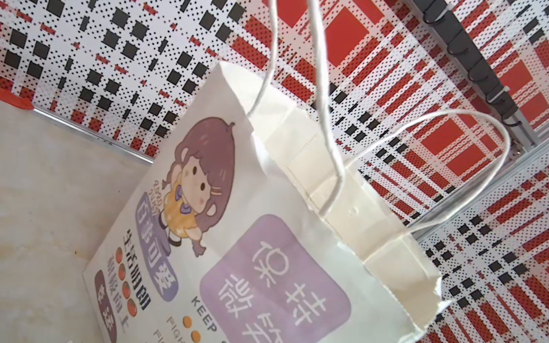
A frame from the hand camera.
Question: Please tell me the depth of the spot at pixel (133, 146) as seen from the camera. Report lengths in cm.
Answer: 60.6

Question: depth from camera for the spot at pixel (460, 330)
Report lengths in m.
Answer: 0.826

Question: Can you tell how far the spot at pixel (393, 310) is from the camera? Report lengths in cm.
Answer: 17.1

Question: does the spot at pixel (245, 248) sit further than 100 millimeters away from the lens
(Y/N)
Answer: Y

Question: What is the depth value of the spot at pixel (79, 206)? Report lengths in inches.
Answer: 15.7

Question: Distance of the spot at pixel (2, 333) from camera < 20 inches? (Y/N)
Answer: Y

